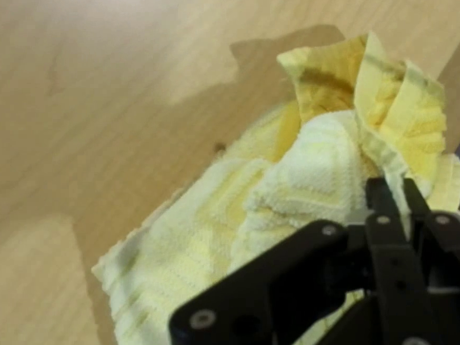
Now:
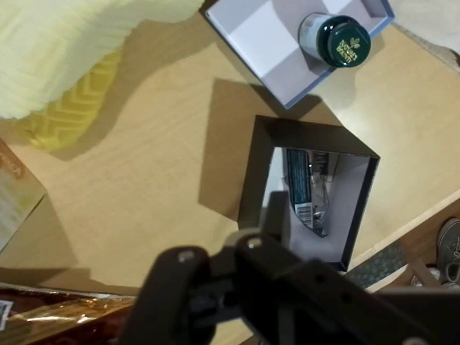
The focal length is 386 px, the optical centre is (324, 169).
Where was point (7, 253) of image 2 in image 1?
out of view
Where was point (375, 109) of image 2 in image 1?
out of view
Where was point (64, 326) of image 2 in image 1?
out of view
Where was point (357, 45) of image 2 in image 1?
out of view
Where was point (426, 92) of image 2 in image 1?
out of view
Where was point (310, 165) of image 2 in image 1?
out of view
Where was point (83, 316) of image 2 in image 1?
out of view
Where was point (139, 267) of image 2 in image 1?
out of view
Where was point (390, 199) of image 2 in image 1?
out of view
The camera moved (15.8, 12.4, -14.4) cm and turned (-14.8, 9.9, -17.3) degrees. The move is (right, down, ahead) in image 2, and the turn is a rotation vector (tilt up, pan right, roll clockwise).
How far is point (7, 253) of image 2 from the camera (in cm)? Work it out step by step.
Same point in image 1: out of view, so can't triangulate
Depth ~ 44.4 cm
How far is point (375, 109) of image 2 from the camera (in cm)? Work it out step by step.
Same point in image 1: out of view, so can't triangulate
Depth ~ 51.4 cm
